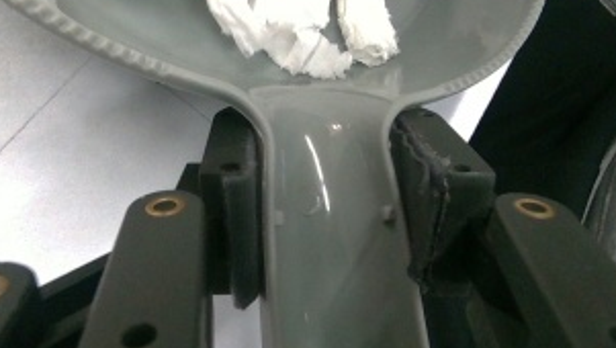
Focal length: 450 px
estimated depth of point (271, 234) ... 8.5cm.
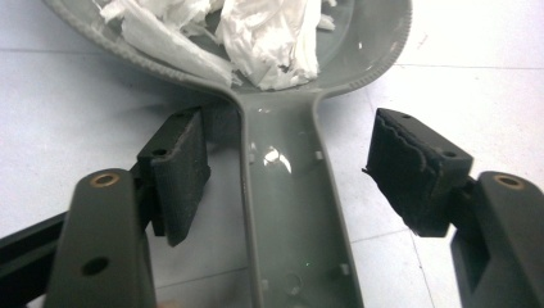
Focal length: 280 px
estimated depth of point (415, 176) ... 8.4cm.
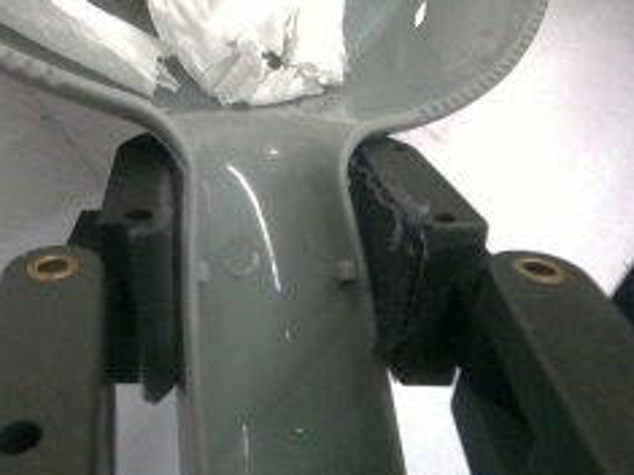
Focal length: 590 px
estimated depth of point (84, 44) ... 9.4cm.
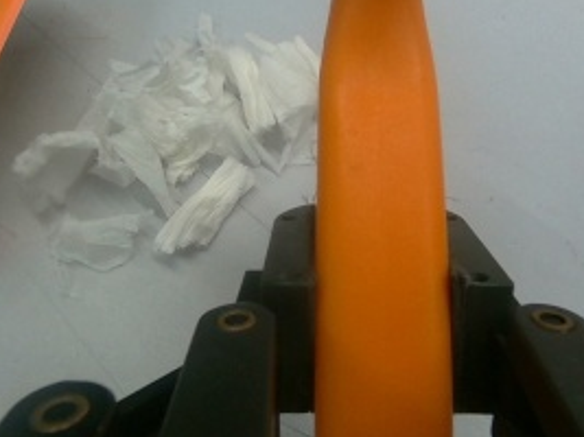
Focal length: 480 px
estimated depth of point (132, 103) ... 23.0cm.
